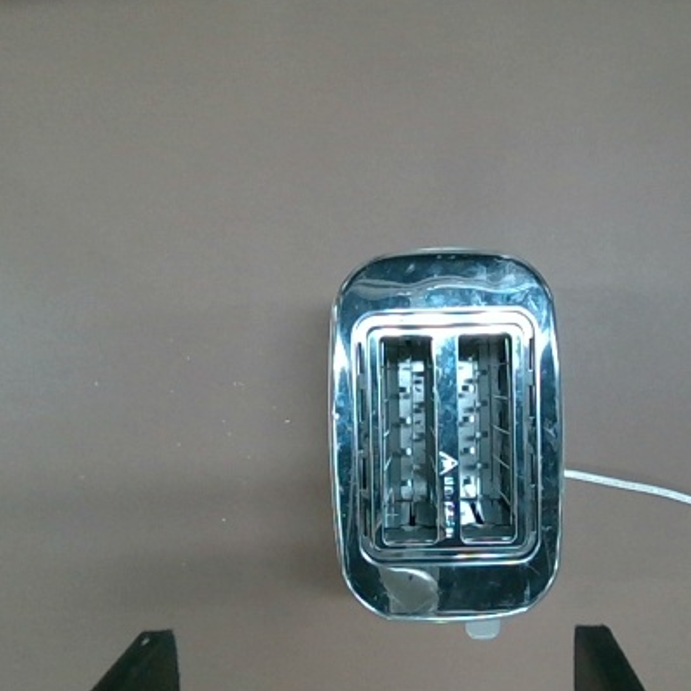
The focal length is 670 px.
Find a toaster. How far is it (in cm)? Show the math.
Position in the image: (447, 436)
Opposite edges: (447, 252), (447, 618)
Apparent size = 618 - 252 = 366 px
Physical size ≈ 24.3 cm
Distance from the camera = focal length × physical size / apparent size = 670 × 24.3 / 366 = 44.5 cm
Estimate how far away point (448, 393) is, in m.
0.450
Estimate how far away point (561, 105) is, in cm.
61.9
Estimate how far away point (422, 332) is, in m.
0.441
